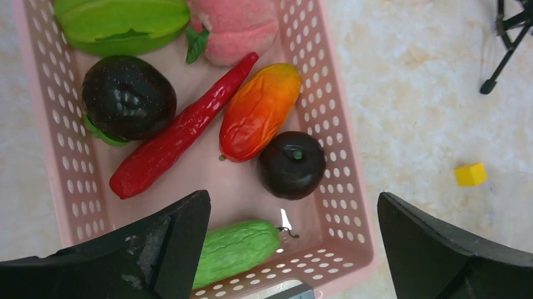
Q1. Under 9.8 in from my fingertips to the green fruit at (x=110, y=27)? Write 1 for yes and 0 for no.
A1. 1

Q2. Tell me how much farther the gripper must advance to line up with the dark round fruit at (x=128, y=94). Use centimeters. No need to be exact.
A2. 9 cm

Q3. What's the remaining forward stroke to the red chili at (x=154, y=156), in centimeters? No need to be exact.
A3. 7 cm

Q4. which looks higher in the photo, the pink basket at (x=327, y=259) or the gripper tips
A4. the gripper tips

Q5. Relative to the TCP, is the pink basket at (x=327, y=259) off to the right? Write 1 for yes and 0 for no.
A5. 1

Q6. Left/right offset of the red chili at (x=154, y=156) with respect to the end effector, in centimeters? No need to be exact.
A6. left 11 cm

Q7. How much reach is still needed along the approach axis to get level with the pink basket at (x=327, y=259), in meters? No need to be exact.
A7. 0.02 m

